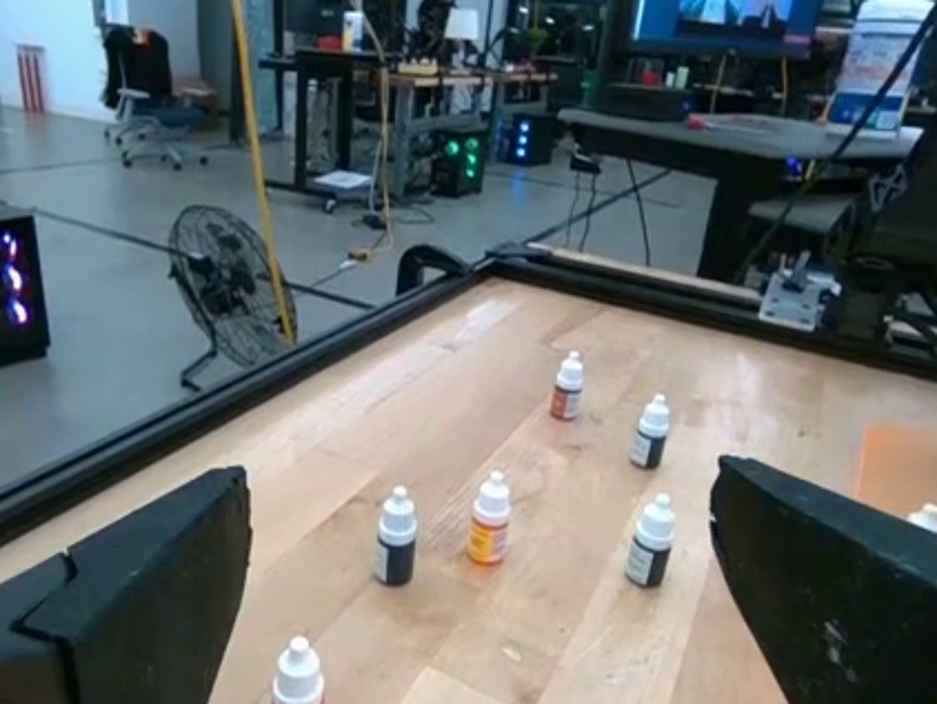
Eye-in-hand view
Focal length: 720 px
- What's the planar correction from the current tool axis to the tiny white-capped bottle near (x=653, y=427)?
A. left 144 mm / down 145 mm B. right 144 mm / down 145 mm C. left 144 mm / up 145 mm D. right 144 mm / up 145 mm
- B
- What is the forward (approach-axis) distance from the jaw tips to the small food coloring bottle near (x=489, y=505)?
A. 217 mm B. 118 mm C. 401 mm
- A
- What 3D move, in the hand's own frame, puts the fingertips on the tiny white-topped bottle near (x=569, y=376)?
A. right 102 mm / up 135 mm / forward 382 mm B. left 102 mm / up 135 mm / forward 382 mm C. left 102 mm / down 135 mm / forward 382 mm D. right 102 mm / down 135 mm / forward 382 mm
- D
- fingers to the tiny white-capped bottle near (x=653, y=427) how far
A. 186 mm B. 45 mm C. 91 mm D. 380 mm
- D
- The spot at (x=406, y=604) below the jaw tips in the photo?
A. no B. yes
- B
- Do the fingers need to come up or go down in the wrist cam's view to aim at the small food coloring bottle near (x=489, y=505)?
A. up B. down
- B
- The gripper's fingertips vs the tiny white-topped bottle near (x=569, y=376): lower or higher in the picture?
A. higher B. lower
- B
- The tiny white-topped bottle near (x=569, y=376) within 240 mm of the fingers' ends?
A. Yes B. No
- B
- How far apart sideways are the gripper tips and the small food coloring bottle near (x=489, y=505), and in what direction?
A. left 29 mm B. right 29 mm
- B
